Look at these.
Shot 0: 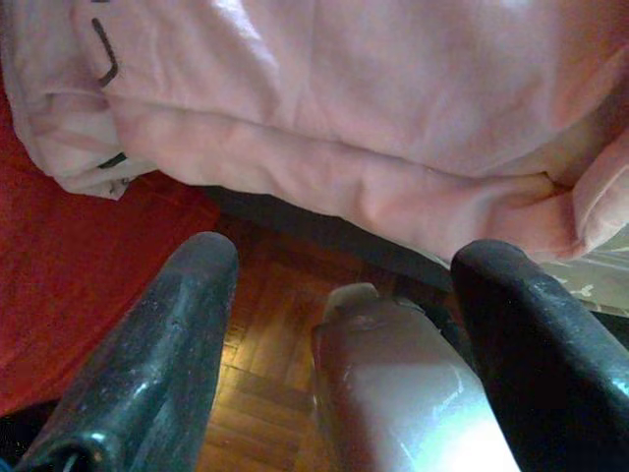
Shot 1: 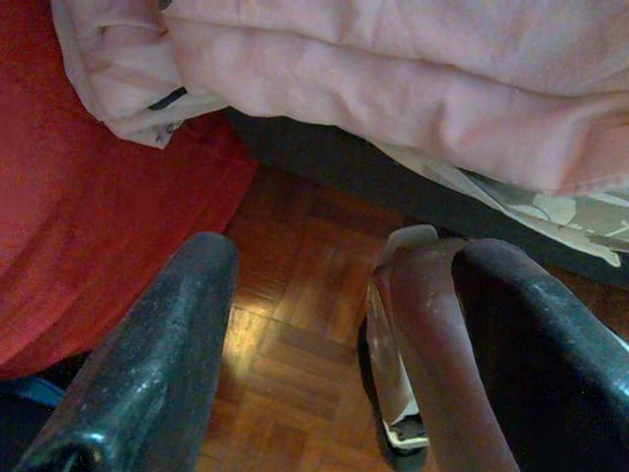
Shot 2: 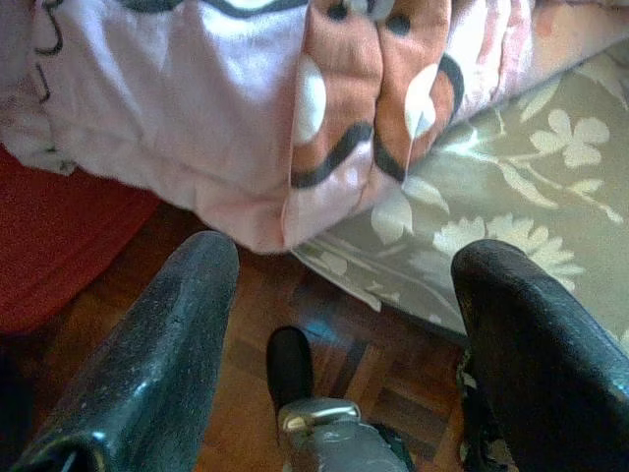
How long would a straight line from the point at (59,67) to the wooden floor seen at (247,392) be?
About 53.4 cm.
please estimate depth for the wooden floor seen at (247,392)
About 64.5 cm.
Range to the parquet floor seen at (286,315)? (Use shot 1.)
About 56.9 cm.
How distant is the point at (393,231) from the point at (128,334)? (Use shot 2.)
About 23.7 cm.
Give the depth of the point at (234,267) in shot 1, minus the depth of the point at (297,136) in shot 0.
-8.1 cm.
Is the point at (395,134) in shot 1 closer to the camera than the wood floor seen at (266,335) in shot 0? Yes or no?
Yes.
